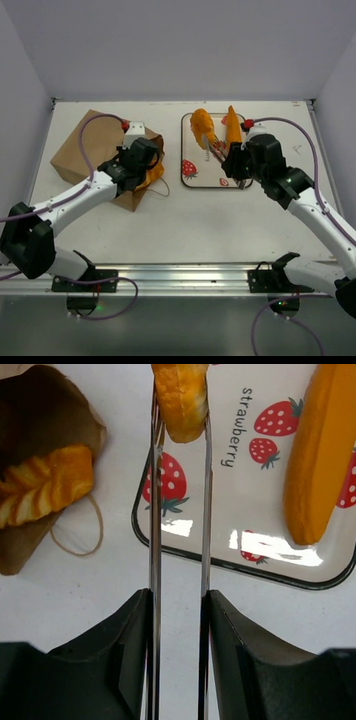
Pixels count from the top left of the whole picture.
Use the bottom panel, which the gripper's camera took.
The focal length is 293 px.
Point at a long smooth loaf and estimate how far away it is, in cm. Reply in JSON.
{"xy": [324, 453], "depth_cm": 29.1}
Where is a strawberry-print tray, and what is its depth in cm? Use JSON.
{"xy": [263, 512], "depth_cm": 34.9}
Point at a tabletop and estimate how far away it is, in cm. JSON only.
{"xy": [49, 601], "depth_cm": 41.0}
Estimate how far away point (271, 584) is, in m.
0.338
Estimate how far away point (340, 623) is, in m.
0.316
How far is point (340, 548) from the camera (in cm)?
32.0
